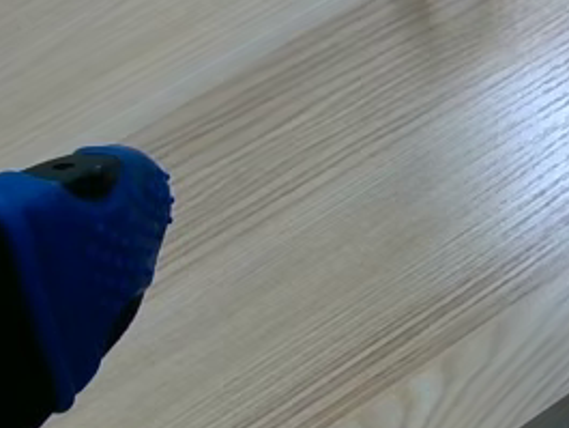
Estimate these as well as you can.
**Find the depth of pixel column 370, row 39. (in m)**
0.374m.

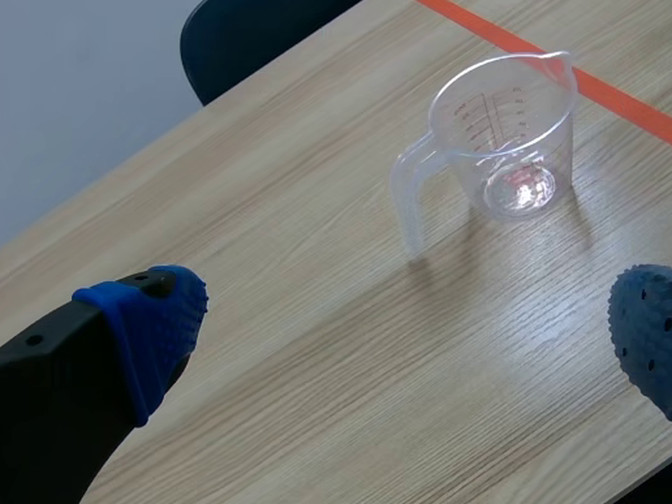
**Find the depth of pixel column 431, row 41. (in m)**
0.543m.

